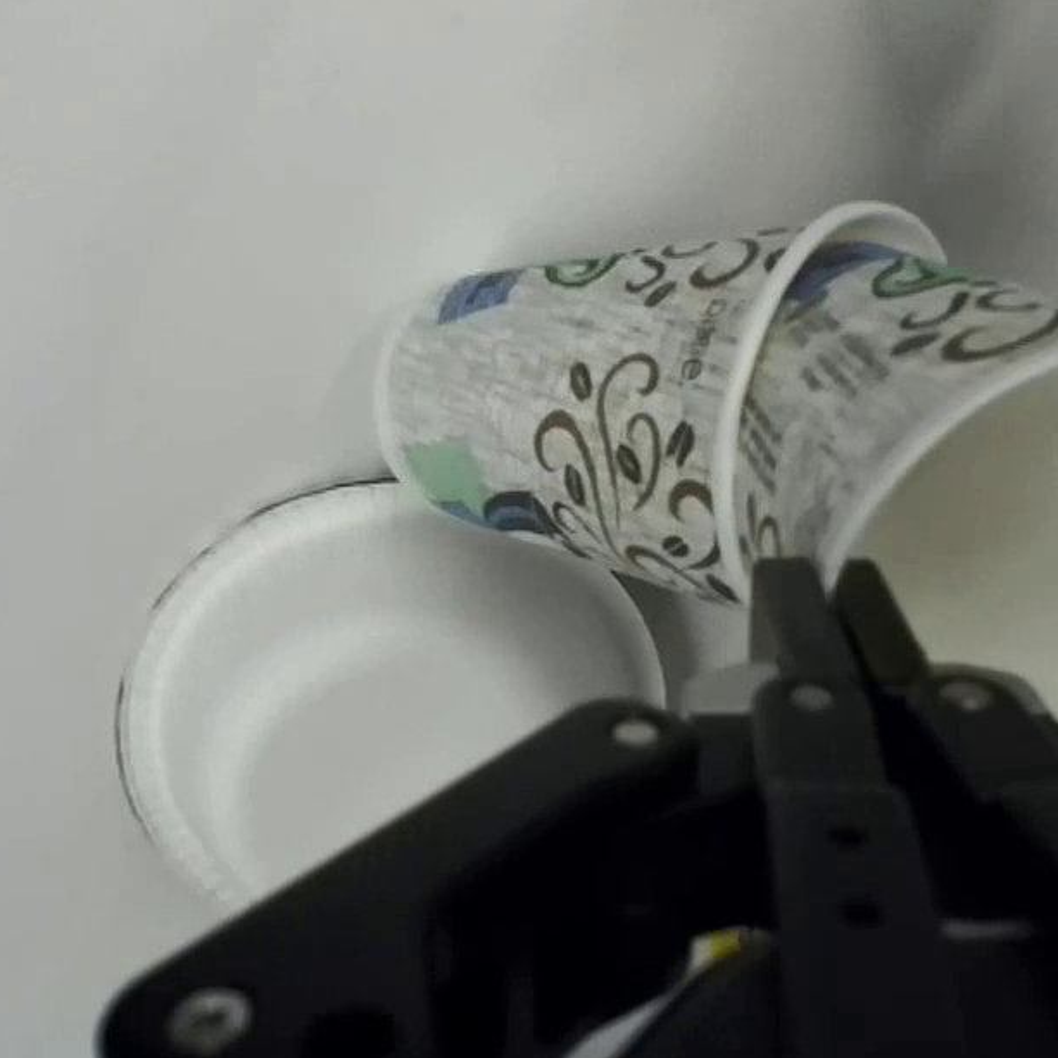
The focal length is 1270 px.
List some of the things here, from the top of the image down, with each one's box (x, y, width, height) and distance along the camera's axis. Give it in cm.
1. patterned paper cup: [375, 204, 566, 398]; 23.8 cm
2. white paper bowl: [117, 483, 546, 428]; 31.5 cm

